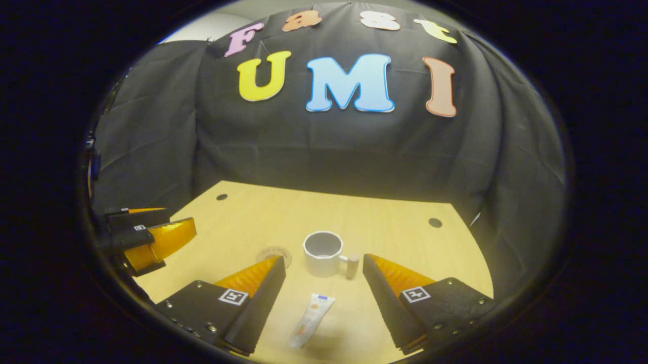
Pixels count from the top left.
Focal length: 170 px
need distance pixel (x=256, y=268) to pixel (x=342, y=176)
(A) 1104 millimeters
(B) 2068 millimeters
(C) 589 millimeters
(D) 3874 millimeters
(C)
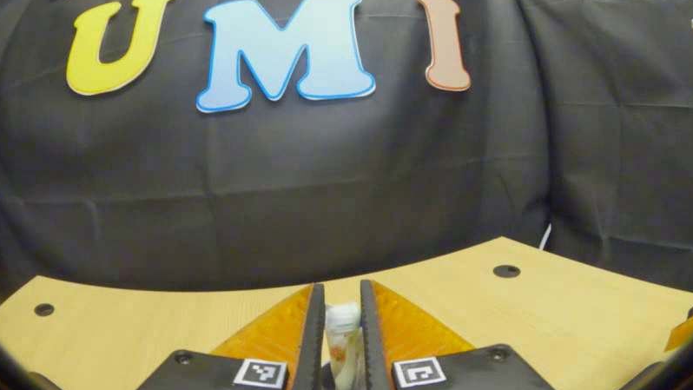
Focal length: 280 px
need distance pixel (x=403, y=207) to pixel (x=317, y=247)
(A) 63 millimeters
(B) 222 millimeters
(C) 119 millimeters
(B)
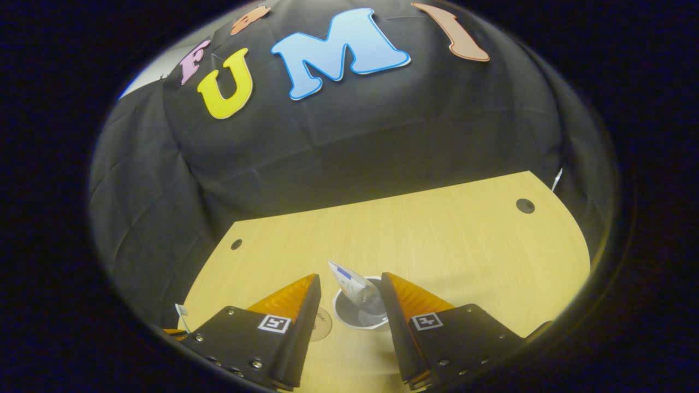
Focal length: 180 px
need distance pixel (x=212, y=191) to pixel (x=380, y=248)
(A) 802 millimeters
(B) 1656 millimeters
(A)
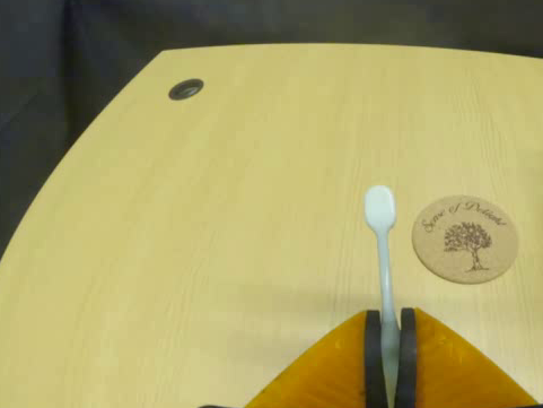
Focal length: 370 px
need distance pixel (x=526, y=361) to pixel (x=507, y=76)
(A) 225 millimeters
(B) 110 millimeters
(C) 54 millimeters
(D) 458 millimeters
(D)
